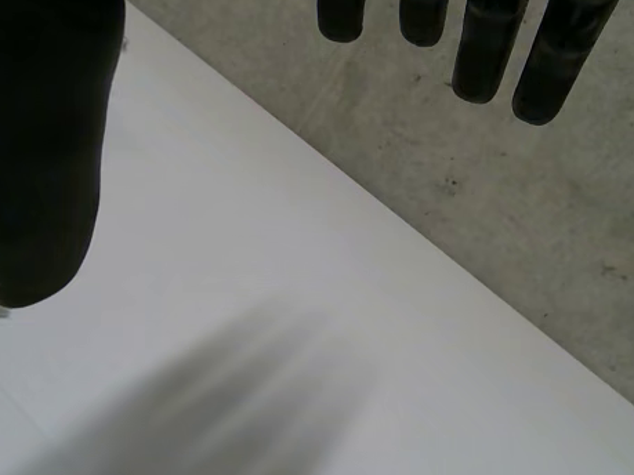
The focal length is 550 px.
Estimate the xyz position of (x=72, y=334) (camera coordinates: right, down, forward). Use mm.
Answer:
(-120, 48, 267)

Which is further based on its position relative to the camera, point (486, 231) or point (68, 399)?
point (486, 231)

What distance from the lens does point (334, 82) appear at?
0.71 m

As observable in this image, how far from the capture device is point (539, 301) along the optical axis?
0.66 metres

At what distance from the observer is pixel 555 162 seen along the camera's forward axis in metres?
0.62

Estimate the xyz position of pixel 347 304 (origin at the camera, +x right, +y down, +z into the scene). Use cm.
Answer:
(2.5, 5.5, 44.8)

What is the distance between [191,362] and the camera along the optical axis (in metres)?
0.30

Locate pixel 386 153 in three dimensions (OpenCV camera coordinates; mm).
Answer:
(89, -108, 703)

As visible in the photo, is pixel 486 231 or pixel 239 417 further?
pixel 486 231

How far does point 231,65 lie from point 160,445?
24.41 inches

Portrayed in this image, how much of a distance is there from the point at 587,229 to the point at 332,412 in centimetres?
43.8

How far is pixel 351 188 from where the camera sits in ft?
2.27

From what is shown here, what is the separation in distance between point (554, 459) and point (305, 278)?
0.810 feet

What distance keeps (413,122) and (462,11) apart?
137 mm

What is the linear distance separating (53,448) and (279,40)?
62.1 centimetres

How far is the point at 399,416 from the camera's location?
14.37 inches

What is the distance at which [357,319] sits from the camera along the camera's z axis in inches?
17.25

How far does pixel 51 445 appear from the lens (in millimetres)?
220

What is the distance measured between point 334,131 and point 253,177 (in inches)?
8.27

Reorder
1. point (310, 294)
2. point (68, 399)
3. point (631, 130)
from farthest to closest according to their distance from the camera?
point (631, 130) > point (310, 294) > point (68, 399)

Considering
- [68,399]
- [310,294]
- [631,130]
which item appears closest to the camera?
[68,399]

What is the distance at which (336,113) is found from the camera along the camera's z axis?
0.72 metres

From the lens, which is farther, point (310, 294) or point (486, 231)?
point (486, 231)
